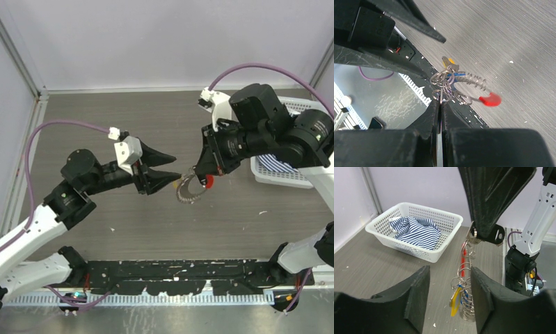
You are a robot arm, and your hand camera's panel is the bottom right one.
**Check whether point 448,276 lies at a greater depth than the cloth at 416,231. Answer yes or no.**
no

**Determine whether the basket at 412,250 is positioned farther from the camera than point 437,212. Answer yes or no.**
no

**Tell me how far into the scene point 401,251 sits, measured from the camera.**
654 millimetres

